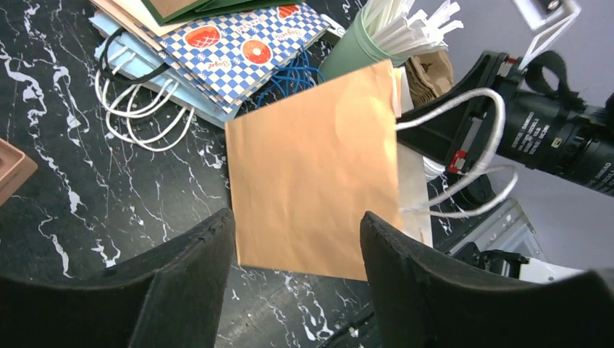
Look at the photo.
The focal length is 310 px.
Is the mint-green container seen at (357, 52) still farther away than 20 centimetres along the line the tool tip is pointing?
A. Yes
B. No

A.

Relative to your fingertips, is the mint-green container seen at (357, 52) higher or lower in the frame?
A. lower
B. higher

B.

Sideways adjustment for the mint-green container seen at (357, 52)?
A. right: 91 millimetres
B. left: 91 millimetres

A.

